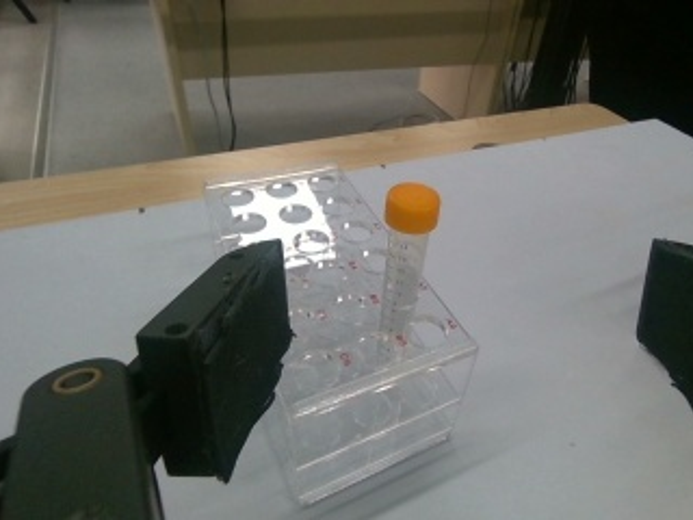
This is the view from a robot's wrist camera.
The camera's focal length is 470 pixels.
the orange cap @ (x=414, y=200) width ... 2 cm
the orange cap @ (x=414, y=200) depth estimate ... 18 cm
